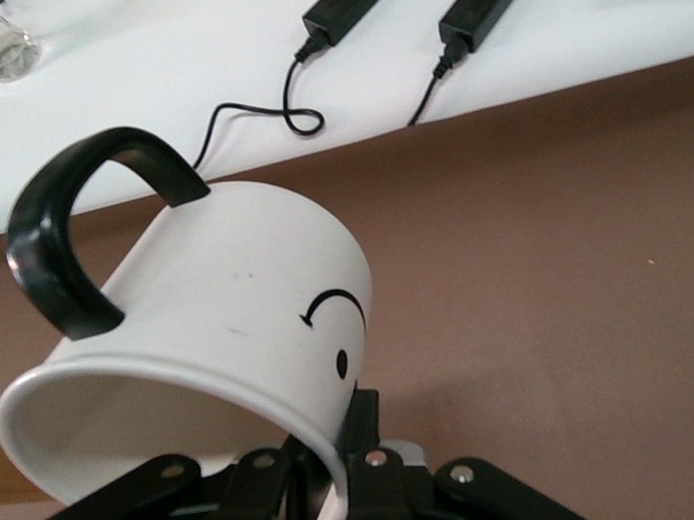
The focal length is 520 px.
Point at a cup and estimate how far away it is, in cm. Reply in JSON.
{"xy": [230, 353], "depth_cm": 11.8}
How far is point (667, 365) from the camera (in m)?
0.40
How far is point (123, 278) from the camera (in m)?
0.14
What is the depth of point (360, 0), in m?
0.61
